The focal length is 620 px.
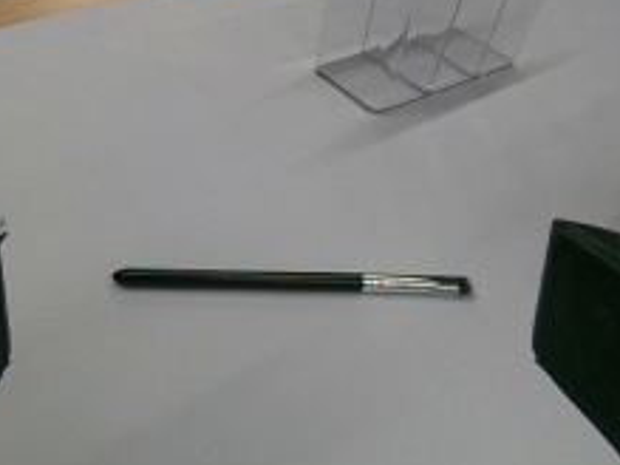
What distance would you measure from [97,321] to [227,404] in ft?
0.20

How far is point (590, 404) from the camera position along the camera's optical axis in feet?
0.30

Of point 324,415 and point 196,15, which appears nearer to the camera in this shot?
point 324,415

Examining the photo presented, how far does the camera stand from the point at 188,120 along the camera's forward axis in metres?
0.33

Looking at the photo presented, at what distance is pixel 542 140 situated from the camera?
0.36 metres

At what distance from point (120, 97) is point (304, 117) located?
0.10 meters

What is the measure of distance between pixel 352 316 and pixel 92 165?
14.6 cm

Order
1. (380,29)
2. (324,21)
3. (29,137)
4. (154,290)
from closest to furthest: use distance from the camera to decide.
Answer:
(154,290) < (29,137) < (380,29) < (324,21)

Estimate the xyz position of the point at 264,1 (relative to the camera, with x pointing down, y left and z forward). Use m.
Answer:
(-0.169, 0.034, 0.444)

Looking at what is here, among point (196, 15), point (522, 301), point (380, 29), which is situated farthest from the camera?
point (196, 15)

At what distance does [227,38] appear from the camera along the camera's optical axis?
399 mm

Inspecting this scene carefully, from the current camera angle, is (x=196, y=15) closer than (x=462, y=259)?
No

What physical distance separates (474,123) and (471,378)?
0.567 ft

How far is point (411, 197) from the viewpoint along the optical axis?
311mm

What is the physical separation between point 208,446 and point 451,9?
0.830ft

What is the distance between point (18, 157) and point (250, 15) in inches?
8.19

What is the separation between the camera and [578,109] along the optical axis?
0.39 metres

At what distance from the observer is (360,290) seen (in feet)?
0.86

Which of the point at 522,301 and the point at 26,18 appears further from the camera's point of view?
the point at 26,18

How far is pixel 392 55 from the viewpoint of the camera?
0.33m

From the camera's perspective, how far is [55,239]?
0.26m

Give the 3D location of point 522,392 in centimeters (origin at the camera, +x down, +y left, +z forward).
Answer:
(5.8, -7.5, 24.1)

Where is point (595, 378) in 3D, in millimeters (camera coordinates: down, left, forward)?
(19, -37, 90)
